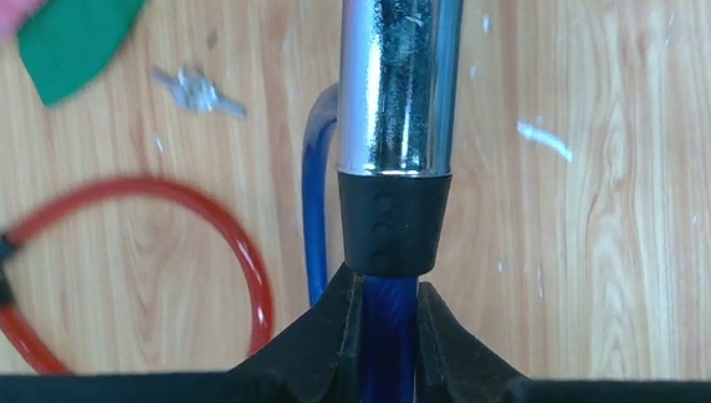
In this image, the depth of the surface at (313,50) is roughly 0.325 m.
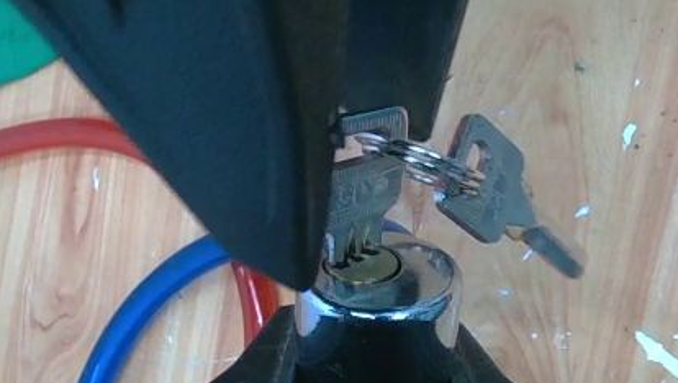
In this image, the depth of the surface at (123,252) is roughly 0.299 m.
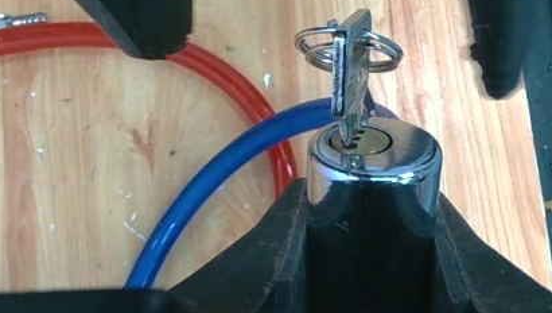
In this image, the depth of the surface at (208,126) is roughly 0.311 m.
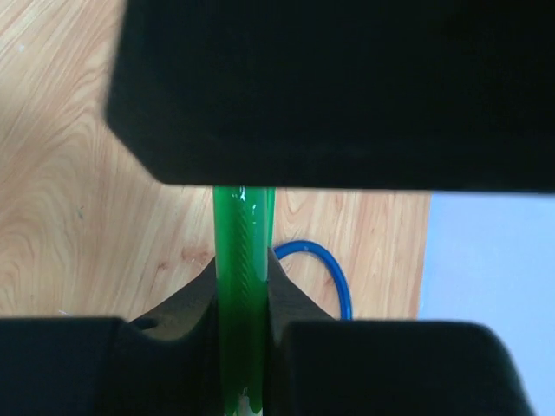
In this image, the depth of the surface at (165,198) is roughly 0.274 m.
